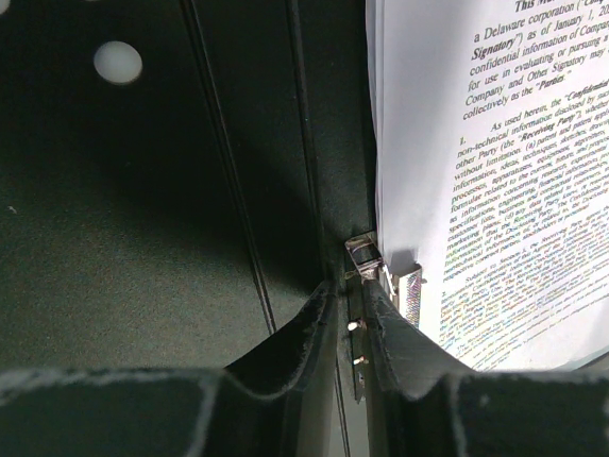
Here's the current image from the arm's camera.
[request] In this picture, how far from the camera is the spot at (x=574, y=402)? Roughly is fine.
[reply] ~0.03 metres.
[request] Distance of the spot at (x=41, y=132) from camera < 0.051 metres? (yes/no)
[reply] No.
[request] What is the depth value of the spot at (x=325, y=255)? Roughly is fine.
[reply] ~0.14 metres.
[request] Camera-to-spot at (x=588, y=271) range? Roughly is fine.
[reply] ~0.23 metres.
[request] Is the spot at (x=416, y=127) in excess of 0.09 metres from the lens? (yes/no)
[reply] Yes.
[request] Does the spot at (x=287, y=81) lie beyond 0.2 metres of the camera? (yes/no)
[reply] No.
